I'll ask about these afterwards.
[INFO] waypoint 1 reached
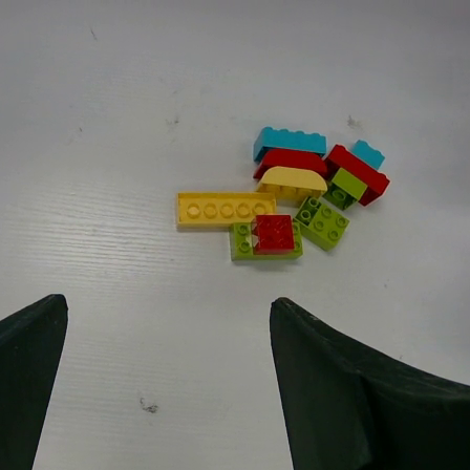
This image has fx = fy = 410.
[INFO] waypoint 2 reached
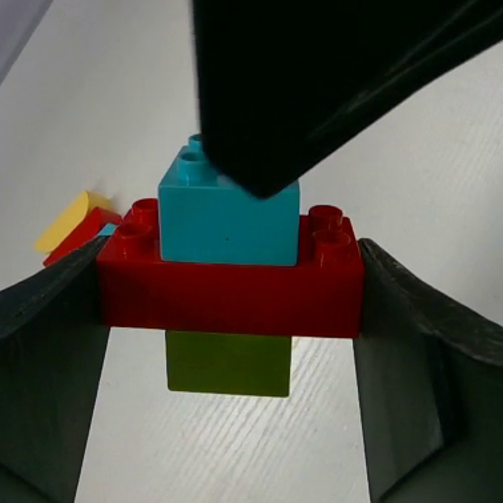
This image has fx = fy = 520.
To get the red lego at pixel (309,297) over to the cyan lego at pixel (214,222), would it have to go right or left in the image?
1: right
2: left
2: left

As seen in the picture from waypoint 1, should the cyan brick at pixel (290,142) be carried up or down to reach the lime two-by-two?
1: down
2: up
1: down

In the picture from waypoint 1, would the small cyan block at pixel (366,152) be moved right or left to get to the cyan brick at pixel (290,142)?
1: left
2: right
1: left

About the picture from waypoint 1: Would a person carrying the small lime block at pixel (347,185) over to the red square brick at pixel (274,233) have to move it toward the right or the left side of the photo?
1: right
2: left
2: left

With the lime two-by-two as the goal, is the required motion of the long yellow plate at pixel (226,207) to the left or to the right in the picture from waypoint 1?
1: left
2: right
2: right

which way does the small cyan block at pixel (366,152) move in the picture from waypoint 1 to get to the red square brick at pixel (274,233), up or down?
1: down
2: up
1: down

